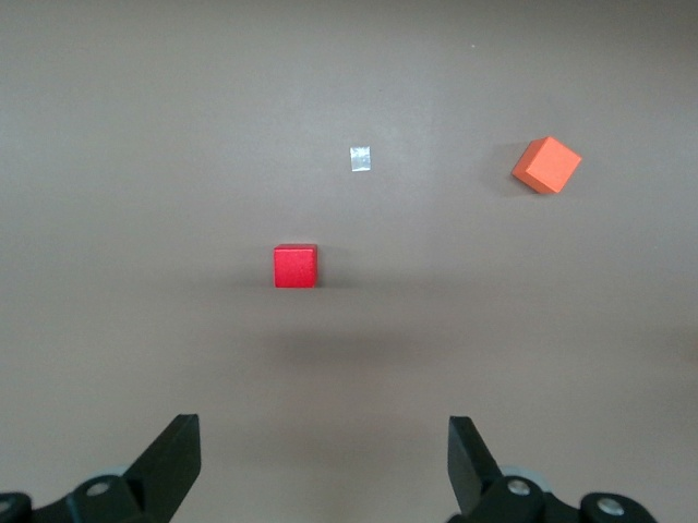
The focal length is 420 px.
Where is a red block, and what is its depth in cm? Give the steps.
Location: (296, 266)
Opposite edges: (273, 266), (317, 266)
Apparent span = 317 - 273 = 44 px
Physical span ≈ 5.4 cm
Depth = focal length · physical span / apparent span = 420 · 5.4 / 44 = 51.5 cm
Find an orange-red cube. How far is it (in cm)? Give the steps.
Location: (545, 166)
Opposite edges: (531, 189), (561, 143)
Apparent span = √((561 - 531)² + (189 - 143)²) = 55 px
Physical span ≈ 6.4 cm
Depth = focal length · physical span / apparent span = 420 · 6.4 / 55 = 48.9 cm
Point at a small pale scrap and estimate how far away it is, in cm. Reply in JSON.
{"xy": [361, 158], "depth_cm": 54.1}
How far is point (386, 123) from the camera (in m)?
0.53
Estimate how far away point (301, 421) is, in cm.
60.1
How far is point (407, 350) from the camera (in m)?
0.58
